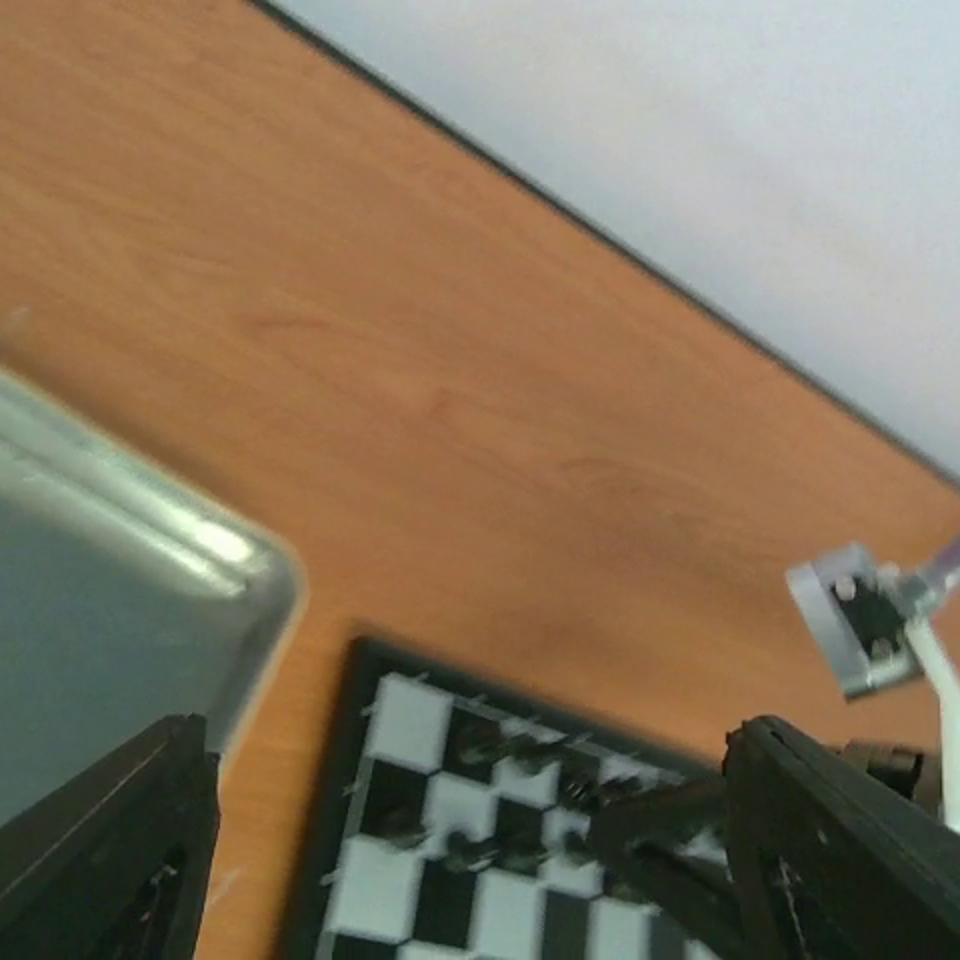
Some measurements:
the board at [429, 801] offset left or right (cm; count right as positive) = -1.7
